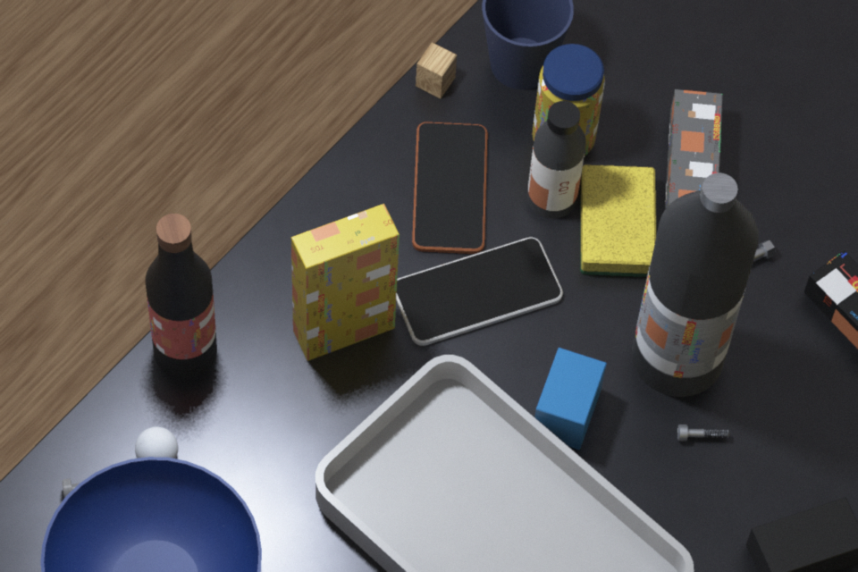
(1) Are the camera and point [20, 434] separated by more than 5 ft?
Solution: Yes
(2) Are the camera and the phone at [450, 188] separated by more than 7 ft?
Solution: Yes
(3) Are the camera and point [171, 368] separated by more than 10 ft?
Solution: No
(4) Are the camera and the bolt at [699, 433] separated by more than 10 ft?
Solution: No
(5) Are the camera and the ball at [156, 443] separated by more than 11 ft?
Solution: No
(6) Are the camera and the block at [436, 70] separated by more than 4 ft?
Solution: Yes
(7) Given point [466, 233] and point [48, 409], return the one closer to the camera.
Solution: point [466, 233]
